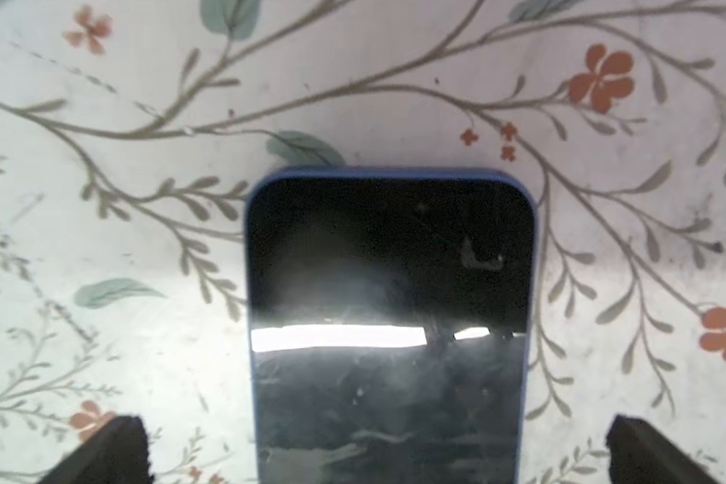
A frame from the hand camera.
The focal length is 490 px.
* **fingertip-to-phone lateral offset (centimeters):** right 0.2
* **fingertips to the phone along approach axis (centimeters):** 2.8
